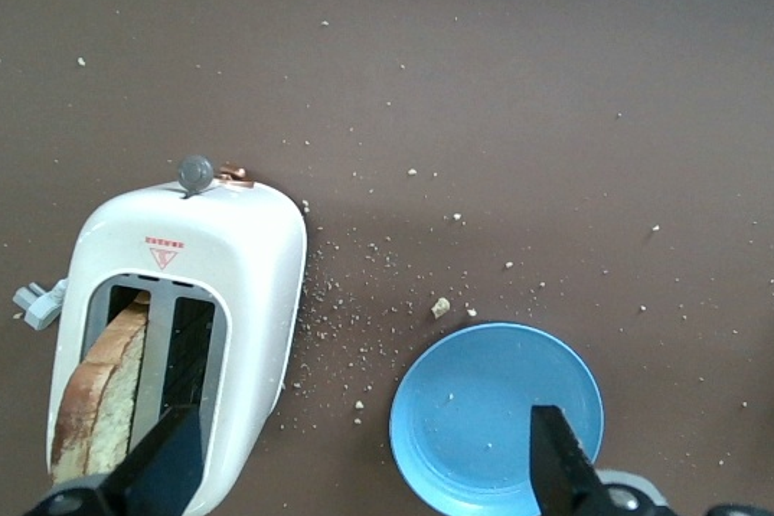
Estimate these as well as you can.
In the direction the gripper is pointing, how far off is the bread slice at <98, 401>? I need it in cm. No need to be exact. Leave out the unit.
13

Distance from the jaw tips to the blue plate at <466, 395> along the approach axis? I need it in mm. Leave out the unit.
351

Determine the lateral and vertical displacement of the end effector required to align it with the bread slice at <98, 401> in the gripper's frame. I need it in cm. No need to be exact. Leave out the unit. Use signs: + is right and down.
-15, 5

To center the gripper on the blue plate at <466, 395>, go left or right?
right

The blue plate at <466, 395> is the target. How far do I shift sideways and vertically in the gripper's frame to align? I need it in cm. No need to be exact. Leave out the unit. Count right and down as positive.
7, 15

